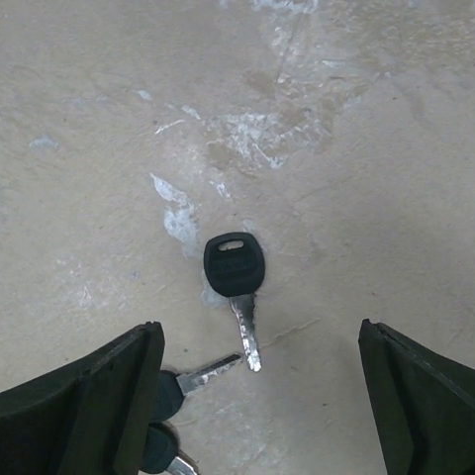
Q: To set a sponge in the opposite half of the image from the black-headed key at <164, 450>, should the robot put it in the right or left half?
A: Right.
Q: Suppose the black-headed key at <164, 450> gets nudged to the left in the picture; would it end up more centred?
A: No.
